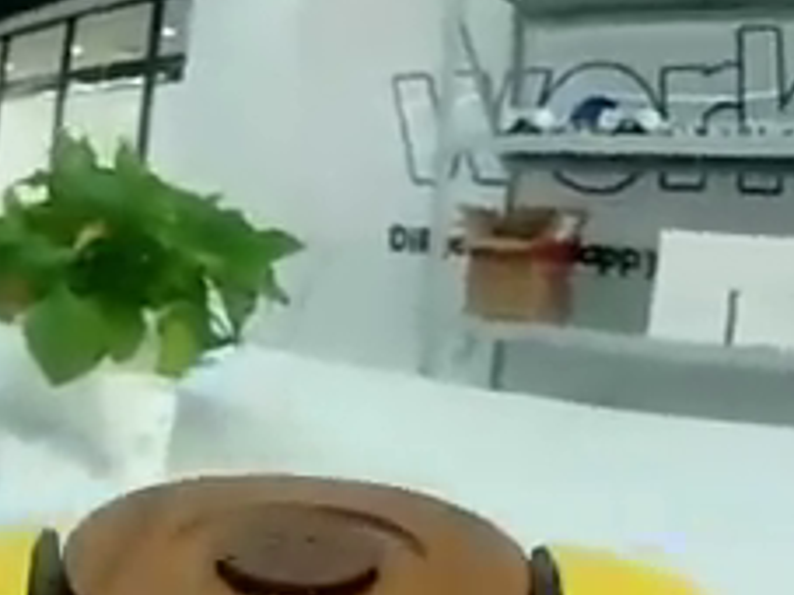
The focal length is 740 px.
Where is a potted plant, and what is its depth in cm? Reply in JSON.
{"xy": [127, 274], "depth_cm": 67.3}
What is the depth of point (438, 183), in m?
2.37
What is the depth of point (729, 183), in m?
2.23
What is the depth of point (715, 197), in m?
2.25
